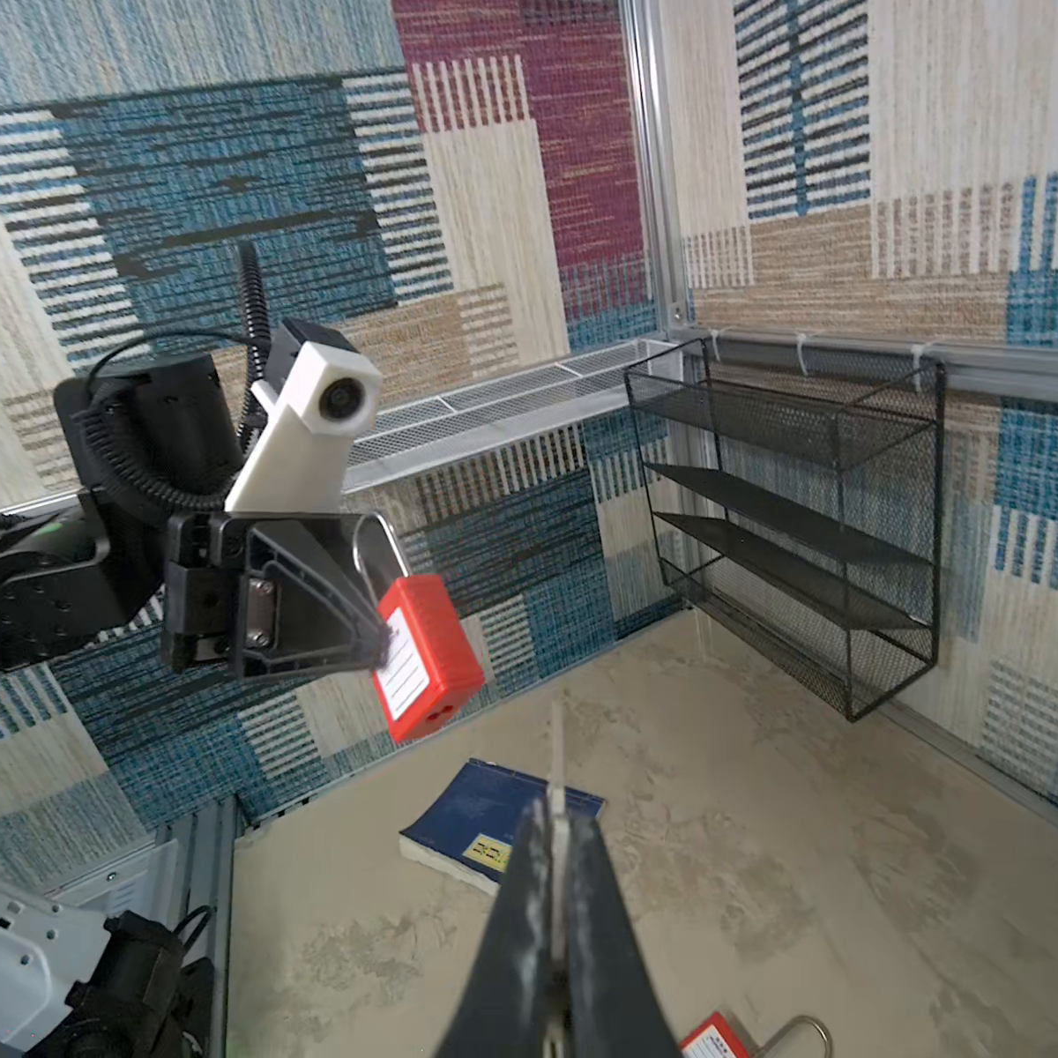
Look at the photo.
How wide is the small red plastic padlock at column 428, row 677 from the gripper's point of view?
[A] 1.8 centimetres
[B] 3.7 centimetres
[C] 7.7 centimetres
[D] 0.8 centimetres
[B] 3.7 centimetres
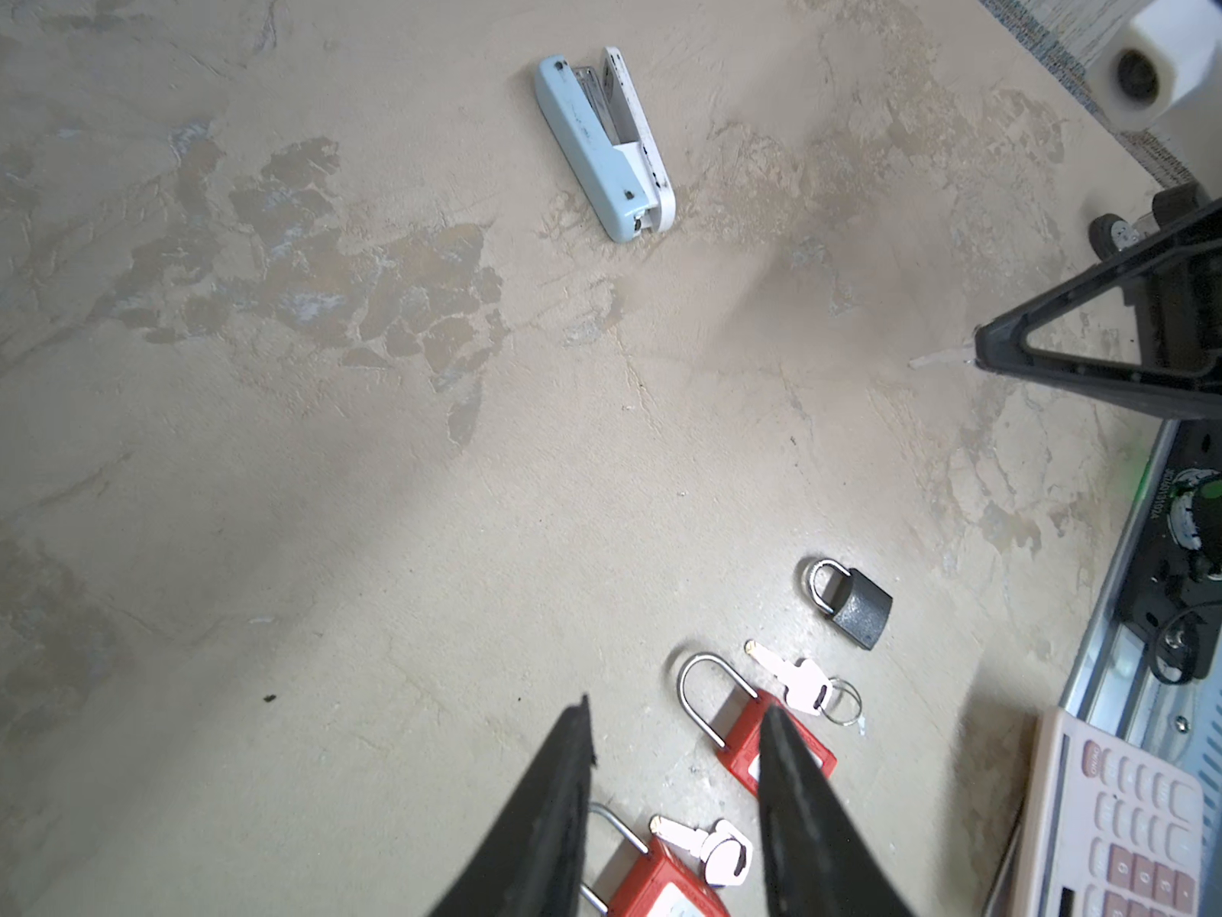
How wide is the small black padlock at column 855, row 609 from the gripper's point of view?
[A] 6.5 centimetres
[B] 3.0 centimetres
[B] 3.0 centimetres
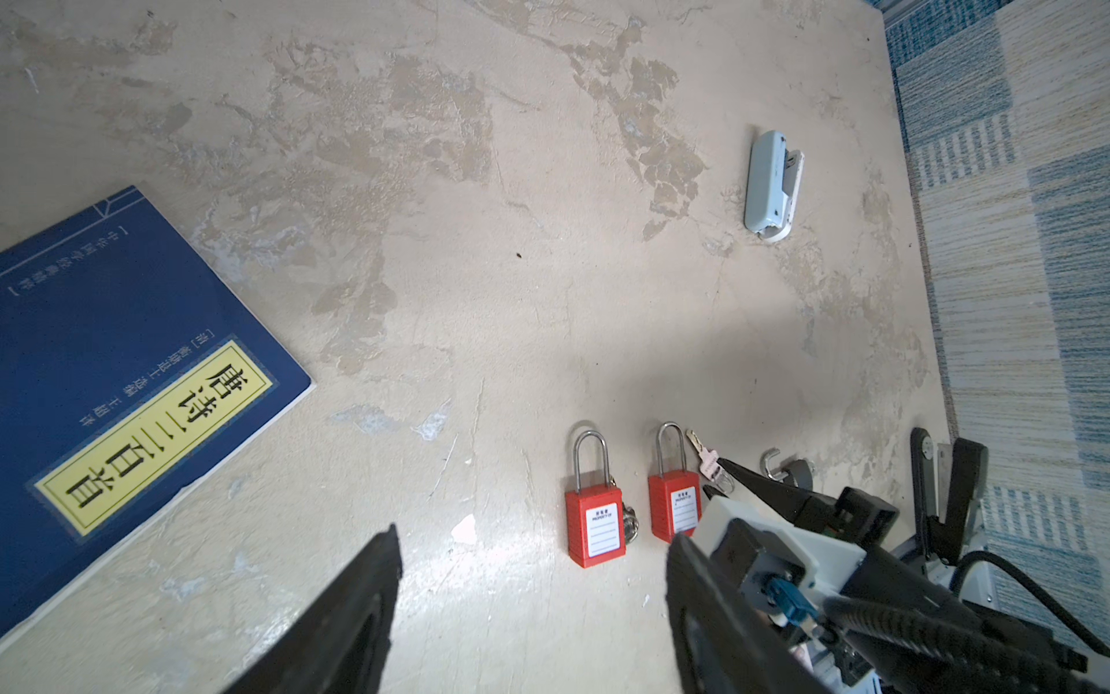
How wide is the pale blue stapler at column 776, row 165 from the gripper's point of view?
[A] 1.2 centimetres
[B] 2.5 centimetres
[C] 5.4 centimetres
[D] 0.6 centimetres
[C] 5.4 centimetres
